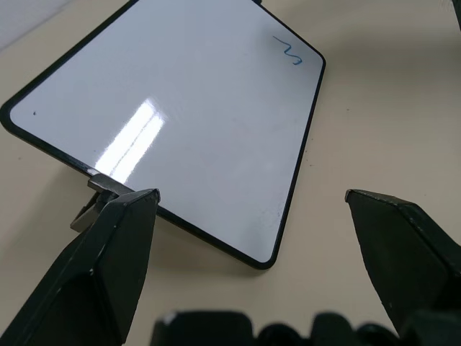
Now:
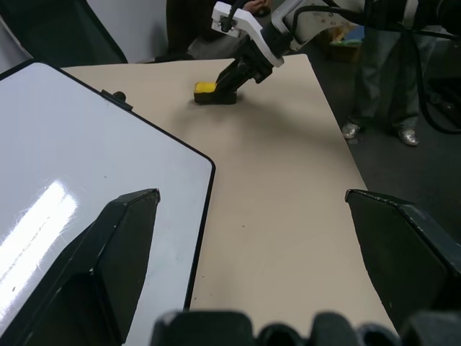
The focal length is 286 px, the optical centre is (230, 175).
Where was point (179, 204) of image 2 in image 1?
[297, 85]
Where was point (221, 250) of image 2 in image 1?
[328, 123]
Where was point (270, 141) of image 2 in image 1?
[380, 45]
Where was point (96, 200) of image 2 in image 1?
[242, 68]
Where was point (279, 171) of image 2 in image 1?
[386, 70]
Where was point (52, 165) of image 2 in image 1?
[214, 37]
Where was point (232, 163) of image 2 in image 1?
[341, 61]
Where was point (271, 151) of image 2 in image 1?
[380, 54]
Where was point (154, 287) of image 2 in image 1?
[281, 134]
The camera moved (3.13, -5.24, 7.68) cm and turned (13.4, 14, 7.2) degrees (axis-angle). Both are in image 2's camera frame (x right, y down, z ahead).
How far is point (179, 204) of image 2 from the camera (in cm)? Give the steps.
Match in image 1: (297, 85)
Lens distortion: small
Without the rotation = (297, 85) rotated by (-13.4, -14, -7.2) degrees = (218, 153)
Disparity in y = 153 - 204 = -51 px
Pixels from centre = 153 - 175 = -22 px
Depth = (focal length * move down - pixels from centre * move ahead) / disparity = (286 * (-5.24) - (-22) * 7.68) / (-51) = (-1498.64 - (-168.96)) / (-51) = -1329.68 / (-51) = 26.1 cm
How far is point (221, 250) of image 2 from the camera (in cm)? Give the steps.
Match in image 1: (328, 123)
Lens distortion: small
Without the rotation = (328, 123) rotated by (-13.4, -14, -7.2) degrees = (251, 185)
Disparity in y = 185 - 250 = -65 px
Pixels from centre = 185 - 175 = 10 px
Depth = (focal length * move down - pixels from centre * move ahead) / disparity = (286 * (-5.24) - 10 * 7.68) / (-65) = (-1498.64 - 76.8) / (-65) = -1575.44 / (-65) = 24.2 cm
